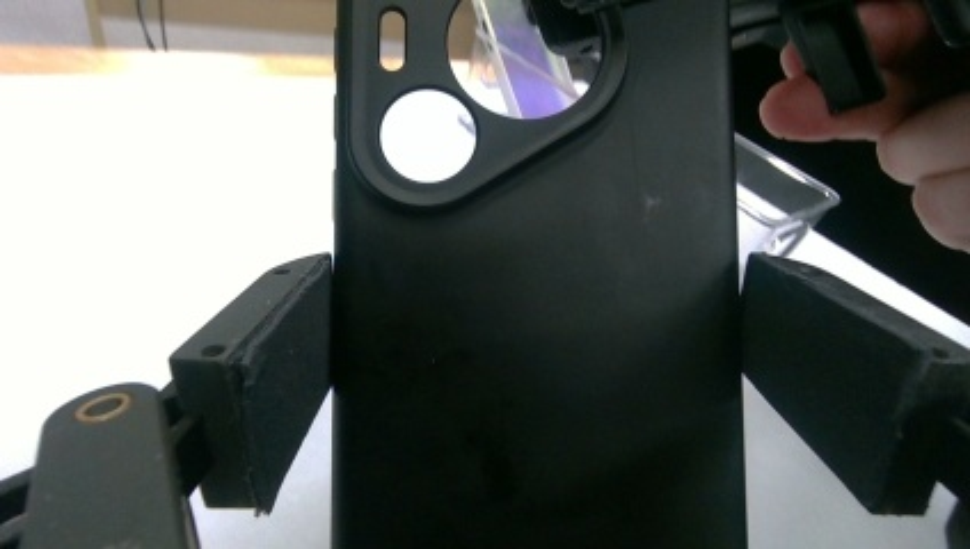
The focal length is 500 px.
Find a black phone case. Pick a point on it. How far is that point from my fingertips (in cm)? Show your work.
Where the fingertips would meet: pixel (530, 303), depth ≈ 11.2 cm
Black phone case: pixel (536, 360), depth ≈ 8.9 cm
Forward = object depth - fingertip depth = 8.9 - 11.2 = -2.3 cm
Right of the fingertips ≈ -0.1 cm
Down from the fingertips ≈ 0.9 cm
Straight-line distance = √(forward² + right² + down²) = √((-2.3)² + (-0.1)² + 0.9²) = 2.5 cm
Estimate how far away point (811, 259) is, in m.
0.379
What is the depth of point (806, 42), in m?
0.116
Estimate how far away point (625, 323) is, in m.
0.090
